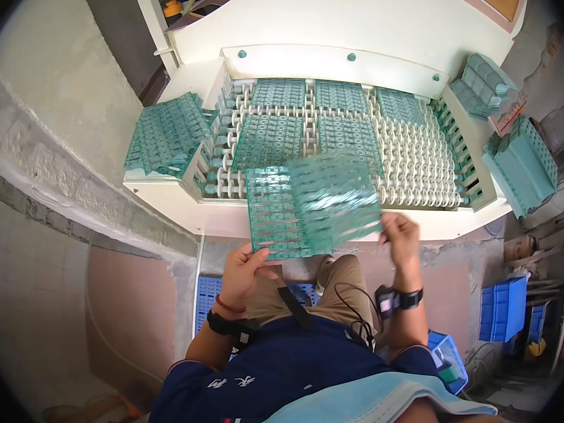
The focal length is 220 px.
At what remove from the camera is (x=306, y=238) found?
0.379 m

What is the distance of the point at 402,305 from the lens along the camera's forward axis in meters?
0.332

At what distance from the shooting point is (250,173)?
0.387 m

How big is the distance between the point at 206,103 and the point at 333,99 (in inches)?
13.32

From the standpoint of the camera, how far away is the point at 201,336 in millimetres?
354

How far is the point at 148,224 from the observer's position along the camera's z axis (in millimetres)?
800

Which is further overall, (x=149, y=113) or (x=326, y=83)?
(x=326, y=83)

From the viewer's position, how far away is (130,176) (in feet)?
1.178

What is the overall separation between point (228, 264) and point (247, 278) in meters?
0.040

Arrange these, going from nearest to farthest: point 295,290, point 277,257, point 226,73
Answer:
point 277,257 < point 226,73 < point 295,290

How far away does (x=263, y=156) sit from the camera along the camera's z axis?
46.9cm

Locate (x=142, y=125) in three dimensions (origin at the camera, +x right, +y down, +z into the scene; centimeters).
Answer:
(-30.7, -18.7, 37.7)

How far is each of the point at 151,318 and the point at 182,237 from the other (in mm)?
673

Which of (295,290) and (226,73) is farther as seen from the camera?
(295,290)

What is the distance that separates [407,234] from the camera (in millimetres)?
326

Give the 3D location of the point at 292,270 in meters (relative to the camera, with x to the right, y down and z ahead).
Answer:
(0.065, 0.360, 1.281)

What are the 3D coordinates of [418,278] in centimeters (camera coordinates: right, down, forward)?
(24.7, 12.5, 32.3)

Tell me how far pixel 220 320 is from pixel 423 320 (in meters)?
0.396

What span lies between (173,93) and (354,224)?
0.526m

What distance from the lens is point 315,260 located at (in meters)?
1.286

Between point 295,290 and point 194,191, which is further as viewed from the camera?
point 295,290

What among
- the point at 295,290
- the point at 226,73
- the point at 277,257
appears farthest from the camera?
the point at 295,290

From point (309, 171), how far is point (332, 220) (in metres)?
0.098
